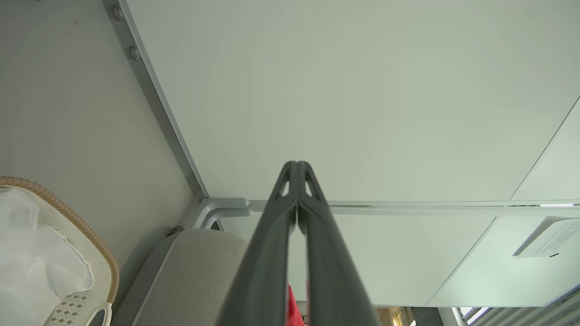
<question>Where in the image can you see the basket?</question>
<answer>(68,213)</answer>
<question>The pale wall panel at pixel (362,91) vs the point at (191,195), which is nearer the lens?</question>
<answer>the pale wall panel at pixel (362,91)</answer>
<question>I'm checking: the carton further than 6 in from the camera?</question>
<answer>The camera can't see the carton from here.</answer>
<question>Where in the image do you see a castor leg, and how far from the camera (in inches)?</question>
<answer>I don't see a castor leg.</answer>
